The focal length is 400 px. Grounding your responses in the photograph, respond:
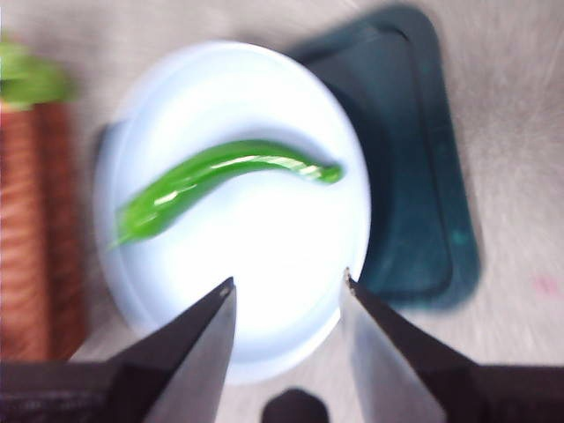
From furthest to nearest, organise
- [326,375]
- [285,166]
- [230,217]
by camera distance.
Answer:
[230,217], [326,375], [285,166]

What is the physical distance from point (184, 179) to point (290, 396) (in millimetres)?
154

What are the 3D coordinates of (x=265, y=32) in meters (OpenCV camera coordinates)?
(-0.015, -0.113, 0.253)

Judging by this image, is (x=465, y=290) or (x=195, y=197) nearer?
(x=465, y=290)

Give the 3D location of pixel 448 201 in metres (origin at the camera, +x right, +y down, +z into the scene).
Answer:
(0.080, -0.004, 0.199)

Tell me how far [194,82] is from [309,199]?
0.352ft

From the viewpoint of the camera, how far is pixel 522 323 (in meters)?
0.192

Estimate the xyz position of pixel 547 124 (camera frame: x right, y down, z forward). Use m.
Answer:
(0.118, -0.039, 0.182)

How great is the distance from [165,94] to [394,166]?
158 millimetres

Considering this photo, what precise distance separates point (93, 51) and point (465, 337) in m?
0.351

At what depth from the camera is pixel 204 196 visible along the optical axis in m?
0.264

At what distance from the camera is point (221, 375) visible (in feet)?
0.364

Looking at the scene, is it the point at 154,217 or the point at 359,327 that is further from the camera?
the point at 154,217

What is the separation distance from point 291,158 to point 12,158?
8.46 inches

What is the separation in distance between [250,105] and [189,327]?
18.0cm

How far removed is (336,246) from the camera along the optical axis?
226 mm

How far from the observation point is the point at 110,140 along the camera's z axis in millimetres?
330

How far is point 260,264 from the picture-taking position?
25.8 cm

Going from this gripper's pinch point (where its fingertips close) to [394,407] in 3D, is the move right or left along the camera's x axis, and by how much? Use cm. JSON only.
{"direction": "right", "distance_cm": 2.2}

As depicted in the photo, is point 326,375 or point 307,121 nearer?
point 307,121

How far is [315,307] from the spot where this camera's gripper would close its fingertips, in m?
0.111

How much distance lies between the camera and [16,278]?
11.66 inches

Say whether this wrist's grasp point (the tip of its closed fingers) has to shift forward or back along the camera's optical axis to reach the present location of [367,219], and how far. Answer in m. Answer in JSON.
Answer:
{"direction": "forward", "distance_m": 0.071}

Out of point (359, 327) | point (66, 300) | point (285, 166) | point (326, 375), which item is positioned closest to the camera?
point (359, 327)

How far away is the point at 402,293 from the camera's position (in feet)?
0.706

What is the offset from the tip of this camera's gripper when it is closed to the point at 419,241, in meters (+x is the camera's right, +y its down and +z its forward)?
(0.067, -0.013, 0.086)

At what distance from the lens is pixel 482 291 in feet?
0.655
